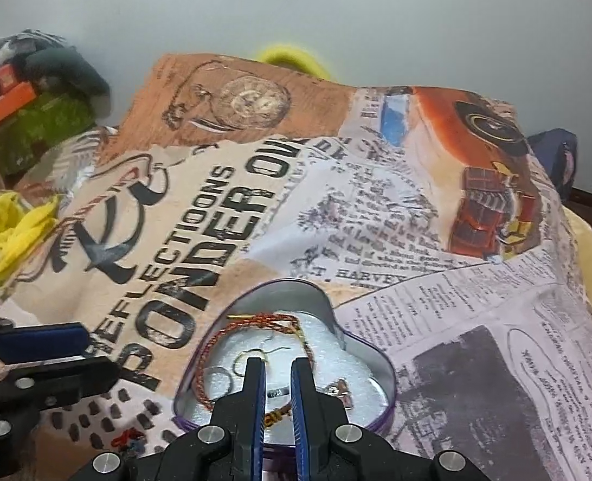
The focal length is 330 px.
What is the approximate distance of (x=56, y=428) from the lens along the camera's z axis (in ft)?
0.44

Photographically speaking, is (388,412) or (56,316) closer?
(388,412)

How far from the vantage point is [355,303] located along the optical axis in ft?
0.69

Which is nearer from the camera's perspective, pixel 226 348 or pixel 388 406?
pixel 388 406

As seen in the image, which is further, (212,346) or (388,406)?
(212,346)

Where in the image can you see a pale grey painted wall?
(445, 9)

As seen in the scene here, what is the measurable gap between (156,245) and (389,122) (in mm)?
473

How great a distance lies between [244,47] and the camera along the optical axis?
1223mm

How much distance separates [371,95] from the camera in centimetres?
65.9

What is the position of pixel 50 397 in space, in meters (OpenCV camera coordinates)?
(-0.096, 0.058, 0.094)

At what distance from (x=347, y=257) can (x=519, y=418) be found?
0.536 feet

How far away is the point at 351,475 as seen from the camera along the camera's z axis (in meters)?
0.06

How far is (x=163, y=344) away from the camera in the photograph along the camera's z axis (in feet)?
0.64

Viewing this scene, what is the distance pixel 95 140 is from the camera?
88.5 centimetres

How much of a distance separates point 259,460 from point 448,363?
138 millimetres

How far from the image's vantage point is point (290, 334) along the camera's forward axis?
0.17 metres

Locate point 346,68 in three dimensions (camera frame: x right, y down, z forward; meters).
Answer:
(0.210, -0.700, 1.220)

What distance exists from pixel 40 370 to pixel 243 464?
9.8cm
